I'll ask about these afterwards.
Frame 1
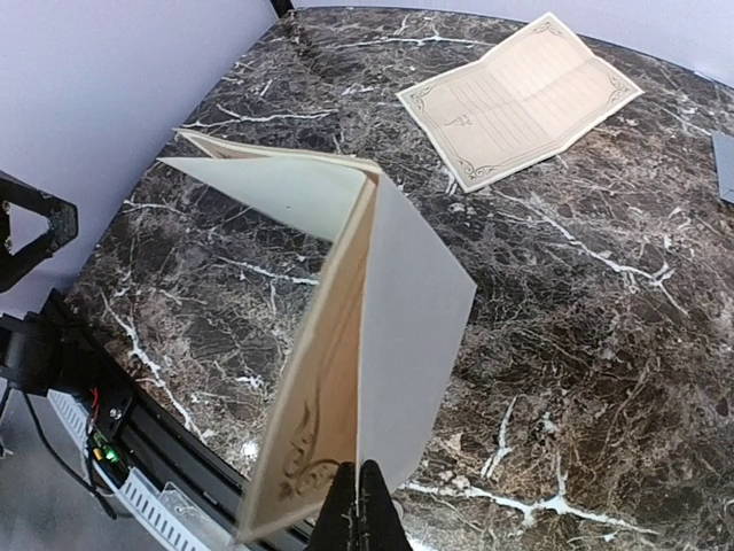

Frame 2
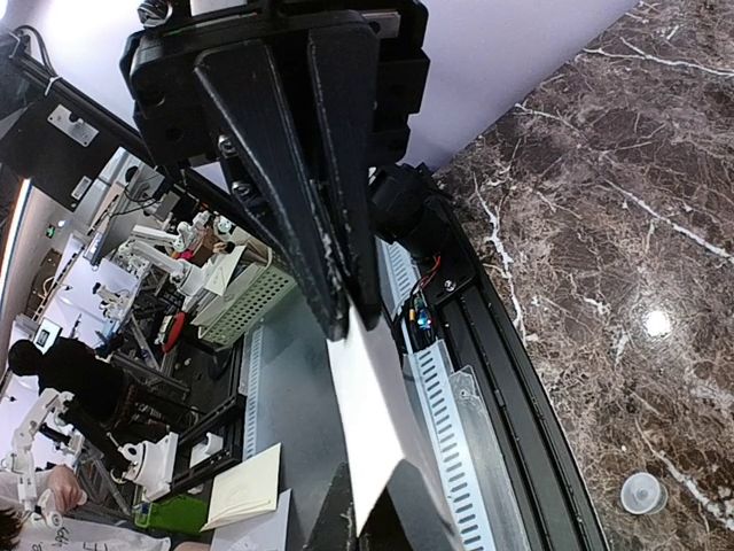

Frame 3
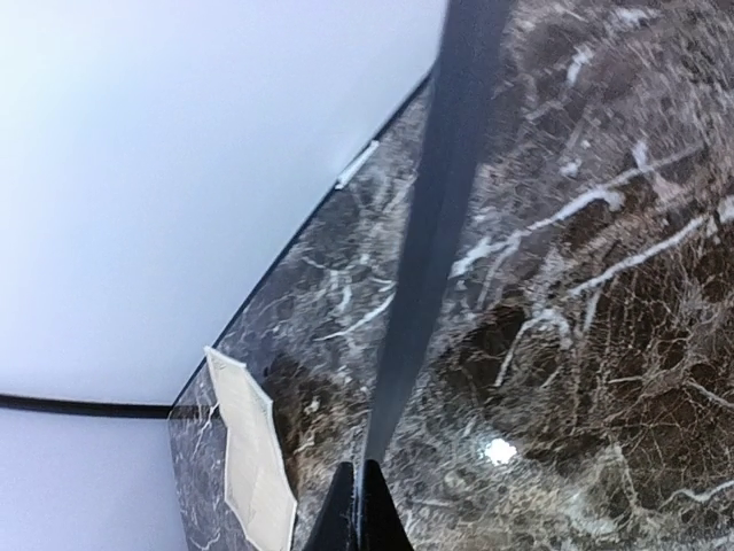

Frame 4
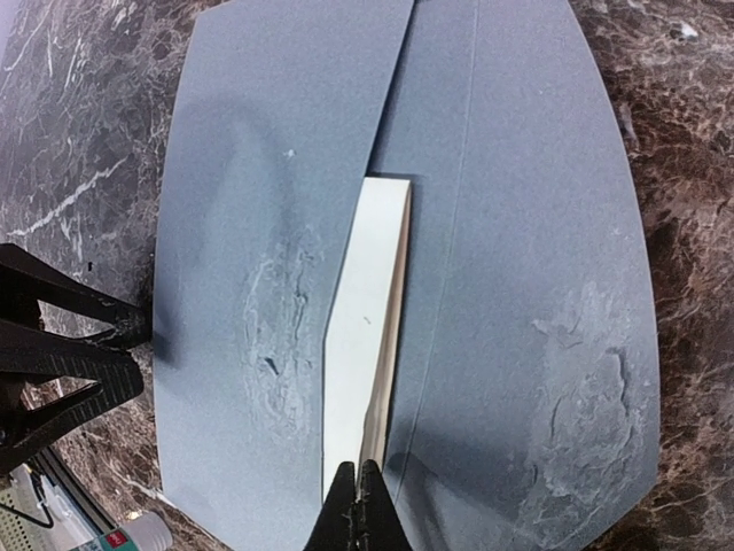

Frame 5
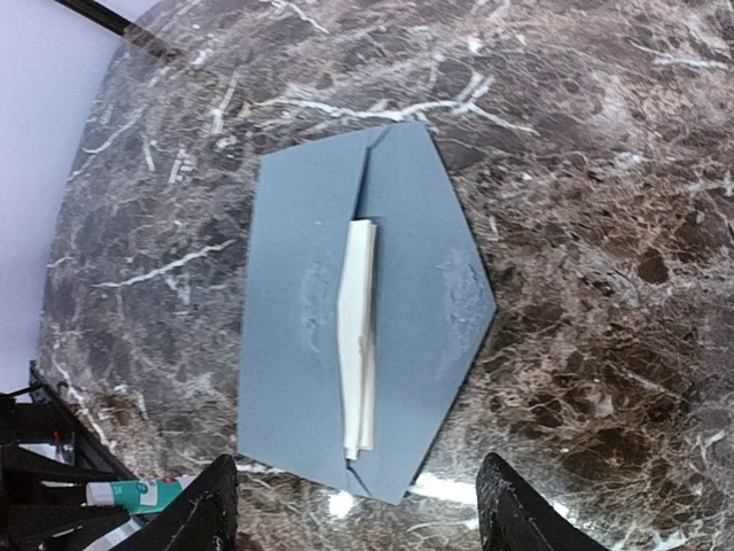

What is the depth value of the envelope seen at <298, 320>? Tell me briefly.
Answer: Around 236 millimeters.
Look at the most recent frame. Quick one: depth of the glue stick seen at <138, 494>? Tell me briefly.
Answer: Looks like 200 millimeters.
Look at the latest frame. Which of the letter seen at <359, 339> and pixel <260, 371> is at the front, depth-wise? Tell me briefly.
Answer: The nearer one is the letter seen at <359, 339>.
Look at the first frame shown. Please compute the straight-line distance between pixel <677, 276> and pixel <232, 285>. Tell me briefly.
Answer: About 463 millimeters apart.
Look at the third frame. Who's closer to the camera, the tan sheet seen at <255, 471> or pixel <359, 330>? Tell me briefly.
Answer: Pixel <359, 330> is in front.
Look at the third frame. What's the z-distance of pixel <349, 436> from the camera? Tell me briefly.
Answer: Estimated at 308 millimeters.
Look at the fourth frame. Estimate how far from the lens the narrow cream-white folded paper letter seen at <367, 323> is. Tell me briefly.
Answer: The camera is 96 millimeters from the narrow cream-white folded paper letter seen at <367, 323>.
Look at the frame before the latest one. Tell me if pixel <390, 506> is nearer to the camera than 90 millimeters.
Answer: yep
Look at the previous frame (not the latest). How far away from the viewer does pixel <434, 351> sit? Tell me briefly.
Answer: 90 millimeters.
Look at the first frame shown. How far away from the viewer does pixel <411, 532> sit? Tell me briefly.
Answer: Estimated at 273 millimeters.
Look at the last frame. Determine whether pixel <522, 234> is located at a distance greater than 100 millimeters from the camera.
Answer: yep
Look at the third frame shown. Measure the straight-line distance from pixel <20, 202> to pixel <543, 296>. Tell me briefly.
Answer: 469 millimeters or so.
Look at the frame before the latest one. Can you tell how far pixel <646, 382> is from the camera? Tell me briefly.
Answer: The depth is 67 millimeters.
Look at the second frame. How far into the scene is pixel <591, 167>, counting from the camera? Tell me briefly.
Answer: Depth: 397 millimeters.
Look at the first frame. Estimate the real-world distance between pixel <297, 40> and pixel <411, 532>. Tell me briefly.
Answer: About 726 millimeters apart.
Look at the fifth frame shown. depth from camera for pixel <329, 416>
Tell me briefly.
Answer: Looks like 215 millimeters.
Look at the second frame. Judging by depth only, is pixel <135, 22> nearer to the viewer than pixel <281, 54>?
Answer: nope
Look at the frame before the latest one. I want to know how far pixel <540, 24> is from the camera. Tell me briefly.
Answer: Its depth is about 72 millimeters.
